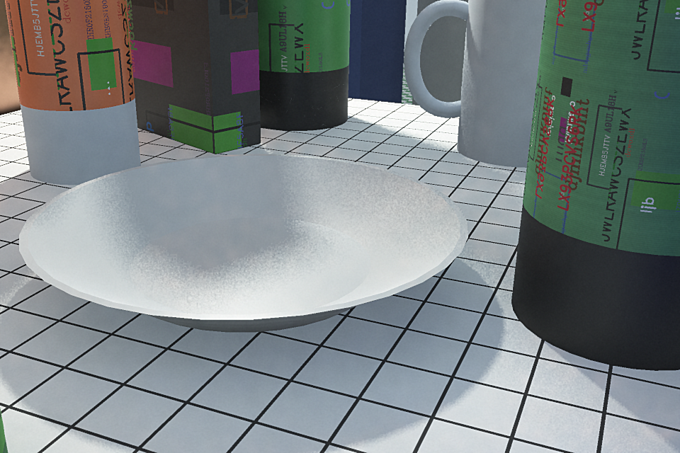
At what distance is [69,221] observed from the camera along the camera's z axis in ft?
0.969

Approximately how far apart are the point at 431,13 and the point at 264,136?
0.442 feet

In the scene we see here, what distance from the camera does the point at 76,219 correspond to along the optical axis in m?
0.300

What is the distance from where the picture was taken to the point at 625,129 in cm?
21.2

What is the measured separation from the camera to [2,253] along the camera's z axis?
31.0cm

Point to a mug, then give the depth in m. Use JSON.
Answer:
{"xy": [486, 76], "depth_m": 0.427}

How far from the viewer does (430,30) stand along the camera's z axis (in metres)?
2.850

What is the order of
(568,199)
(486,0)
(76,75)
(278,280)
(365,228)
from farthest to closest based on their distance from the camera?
(486,0) → (76,75) → (365,228) → (278,280) → (568,199)

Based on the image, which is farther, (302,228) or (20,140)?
(20,140)

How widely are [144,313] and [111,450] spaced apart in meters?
0.040

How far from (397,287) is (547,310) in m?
0.054

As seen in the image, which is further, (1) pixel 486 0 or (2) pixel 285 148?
(2) pixel 285 148

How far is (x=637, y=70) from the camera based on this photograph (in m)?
0.205

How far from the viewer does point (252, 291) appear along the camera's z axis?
0.272m

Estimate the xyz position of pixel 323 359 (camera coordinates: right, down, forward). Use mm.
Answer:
(-5, 43, 238)

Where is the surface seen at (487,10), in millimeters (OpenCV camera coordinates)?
(83, -122, 416)

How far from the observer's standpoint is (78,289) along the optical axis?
230mm

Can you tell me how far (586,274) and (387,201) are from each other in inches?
4.60
